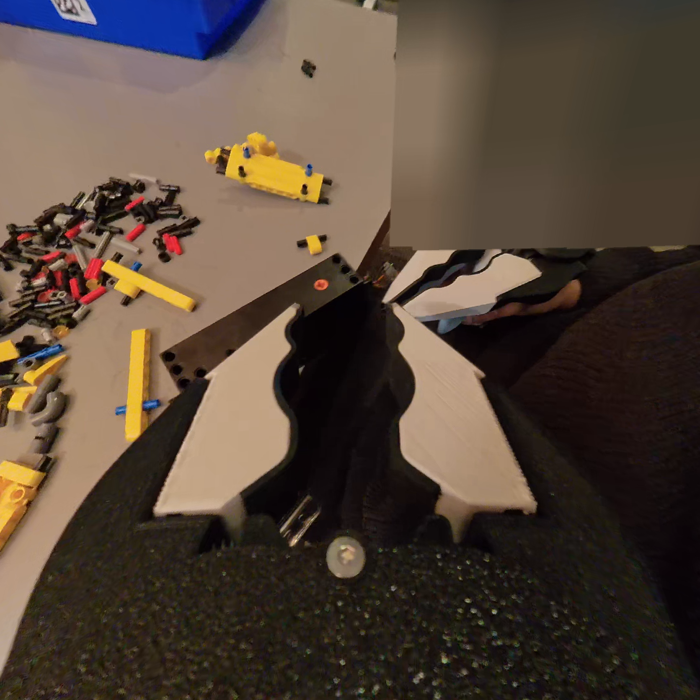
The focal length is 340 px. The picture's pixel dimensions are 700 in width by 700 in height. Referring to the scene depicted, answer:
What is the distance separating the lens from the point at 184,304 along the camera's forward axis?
0.222 meters

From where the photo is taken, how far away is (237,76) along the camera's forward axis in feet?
1.107

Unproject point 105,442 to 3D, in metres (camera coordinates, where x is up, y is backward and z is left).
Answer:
(-0.053, -0.194, 0.140)

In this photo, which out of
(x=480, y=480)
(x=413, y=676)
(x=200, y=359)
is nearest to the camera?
(x=413, y=676)

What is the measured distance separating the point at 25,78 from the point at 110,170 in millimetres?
171

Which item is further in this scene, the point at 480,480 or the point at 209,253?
the point at 209,253

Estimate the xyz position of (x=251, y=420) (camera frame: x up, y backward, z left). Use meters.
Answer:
(-0.017, -0.081, 0.024)

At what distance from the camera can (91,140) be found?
0.292 m

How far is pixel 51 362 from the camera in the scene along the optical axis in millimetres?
205

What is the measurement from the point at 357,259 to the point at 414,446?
0.198 metres

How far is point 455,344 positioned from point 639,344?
108 mm

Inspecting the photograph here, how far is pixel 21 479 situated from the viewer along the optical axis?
0.580ft

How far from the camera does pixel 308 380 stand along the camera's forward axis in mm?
218

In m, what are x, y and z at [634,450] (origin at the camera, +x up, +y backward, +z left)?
(-0.044, -0.149, -0.124)

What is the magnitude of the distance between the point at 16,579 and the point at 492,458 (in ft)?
0.762

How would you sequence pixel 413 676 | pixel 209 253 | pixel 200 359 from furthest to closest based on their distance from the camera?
pixel 209 253 > pixel 200 359 > pixel 413 676

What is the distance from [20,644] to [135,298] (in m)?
0.224

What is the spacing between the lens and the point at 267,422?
8.0 centimetres

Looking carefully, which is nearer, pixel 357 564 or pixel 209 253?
pixel 357 564

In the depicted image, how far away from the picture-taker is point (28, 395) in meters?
0.196

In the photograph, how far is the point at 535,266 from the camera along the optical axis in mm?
216

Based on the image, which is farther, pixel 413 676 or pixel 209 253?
pixel 209 253

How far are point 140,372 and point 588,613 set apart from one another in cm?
22.3
